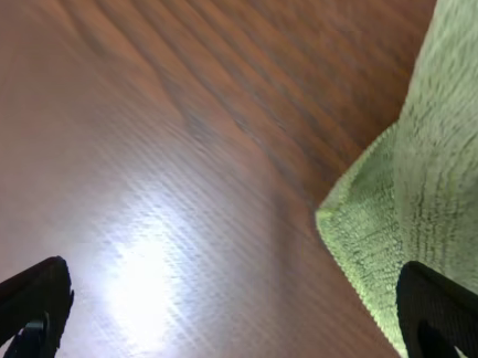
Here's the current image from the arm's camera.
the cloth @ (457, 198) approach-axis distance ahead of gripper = 6.2 cm
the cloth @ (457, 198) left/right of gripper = right
